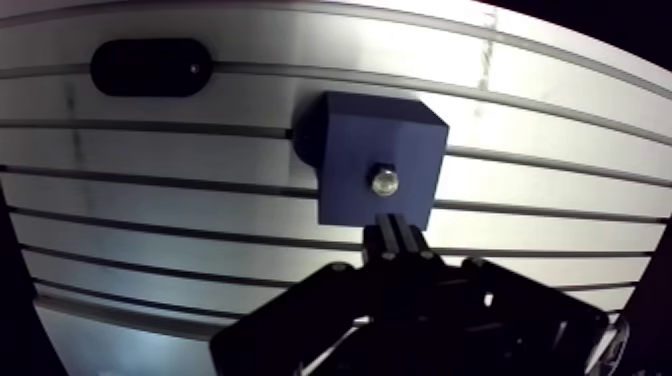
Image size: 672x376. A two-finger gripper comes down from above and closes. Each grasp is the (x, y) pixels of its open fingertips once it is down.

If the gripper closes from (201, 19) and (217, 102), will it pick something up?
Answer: No

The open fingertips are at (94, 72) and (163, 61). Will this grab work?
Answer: No

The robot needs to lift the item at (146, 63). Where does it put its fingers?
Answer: [[144, 108], [152, 22]]

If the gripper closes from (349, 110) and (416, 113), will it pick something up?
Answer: No

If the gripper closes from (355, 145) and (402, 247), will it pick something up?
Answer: No

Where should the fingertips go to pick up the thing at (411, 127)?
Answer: [[361, 92], [398, 210]]

